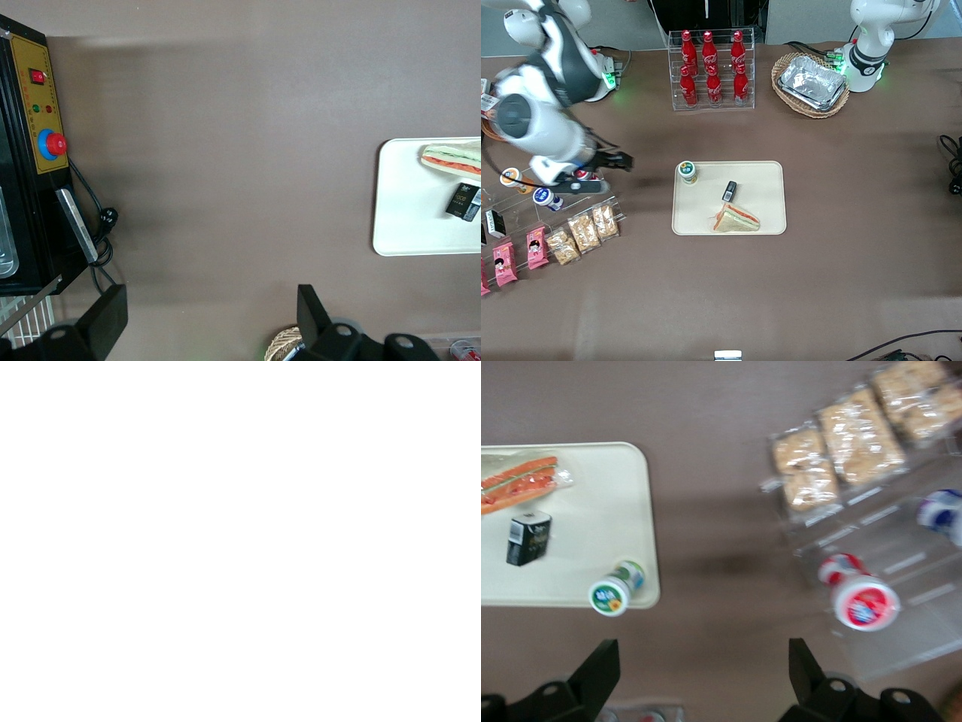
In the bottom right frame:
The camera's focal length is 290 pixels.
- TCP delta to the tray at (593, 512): Left 20 centimeters; up 6 centimeters; forward 31 centimeters
